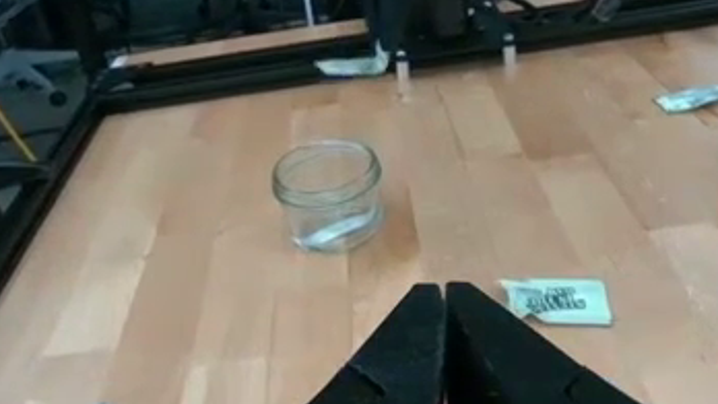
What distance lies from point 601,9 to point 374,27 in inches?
13.54

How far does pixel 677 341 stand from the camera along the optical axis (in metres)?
0.341

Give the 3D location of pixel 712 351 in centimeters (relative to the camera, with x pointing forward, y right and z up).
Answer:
(33.3, 17.7, -7.5)

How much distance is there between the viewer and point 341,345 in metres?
0.371

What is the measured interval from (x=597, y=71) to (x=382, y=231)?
11.61 inches

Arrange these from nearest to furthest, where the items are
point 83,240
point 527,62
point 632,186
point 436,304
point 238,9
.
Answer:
1. point 436,304
2. point 632,186
3. point 83,240
4. point 527,62
5. point 238,9

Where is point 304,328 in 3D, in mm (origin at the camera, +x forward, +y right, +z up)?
(384, -31, -73)

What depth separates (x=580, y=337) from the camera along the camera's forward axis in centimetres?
35.2

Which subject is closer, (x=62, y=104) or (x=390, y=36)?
(x=390, y=36)

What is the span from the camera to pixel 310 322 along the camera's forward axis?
389mm

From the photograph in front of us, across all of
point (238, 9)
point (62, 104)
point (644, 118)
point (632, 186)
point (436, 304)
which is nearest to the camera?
point (436, 304)

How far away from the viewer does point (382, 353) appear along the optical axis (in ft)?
0.256

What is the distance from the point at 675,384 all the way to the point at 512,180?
0.650ft

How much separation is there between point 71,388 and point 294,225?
160 millimetres

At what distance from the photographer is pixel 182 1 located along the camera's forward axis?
11.845 feet

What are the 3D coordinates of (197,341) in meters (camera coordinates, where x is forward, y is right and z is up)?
(0.388, -0.094, -0.081)

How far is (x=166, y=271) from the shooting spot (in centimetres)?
45.1

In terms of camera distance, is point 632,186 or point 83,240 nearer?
point 632,186

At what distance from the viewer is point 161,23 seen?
11.774ft

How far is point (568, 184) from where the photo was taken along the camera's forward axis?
1.545 ft

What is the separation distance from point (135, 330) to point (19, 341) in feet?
0.246

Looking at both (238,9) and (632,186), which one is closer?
(632,186)

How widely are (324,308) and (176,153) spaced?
0.868 feet
